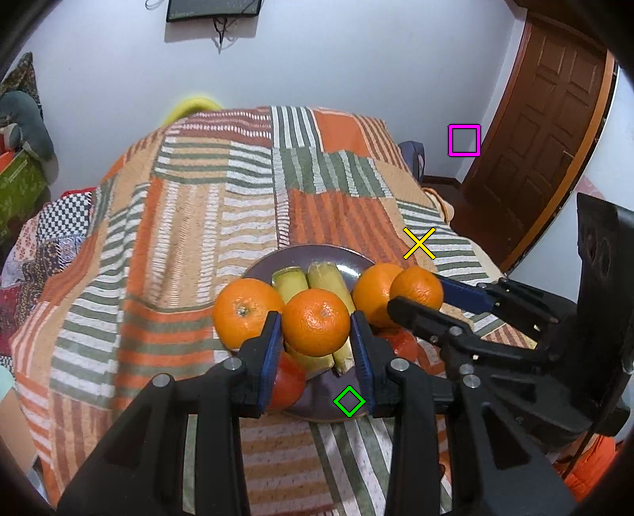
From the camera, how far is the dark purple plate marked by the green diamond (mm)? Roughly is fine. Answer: 189
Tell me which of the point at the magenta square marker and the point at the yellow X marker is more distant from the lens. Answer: point at the magenta square marker
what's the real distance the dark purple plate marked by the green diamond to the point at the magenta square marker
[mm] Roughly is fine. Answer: 2209
